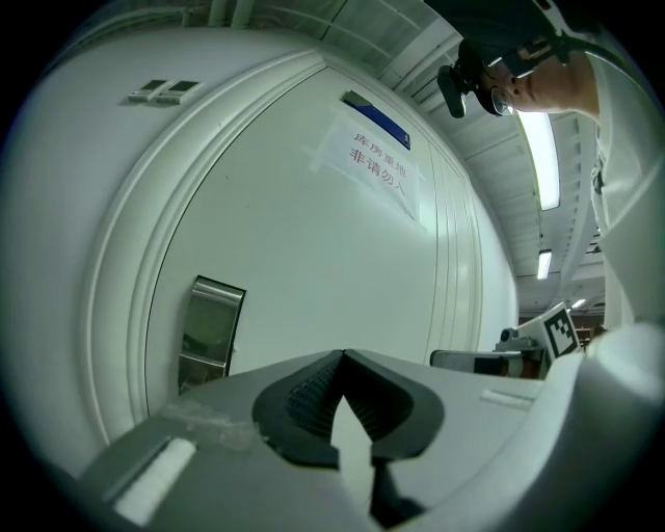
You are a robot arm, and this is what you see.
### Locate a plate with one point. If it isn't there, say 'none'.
<207, 334>

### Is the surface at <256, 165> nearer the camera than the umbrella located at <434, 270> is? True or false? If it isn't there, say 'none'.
none

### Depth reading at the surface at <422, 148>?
Around 0.503m

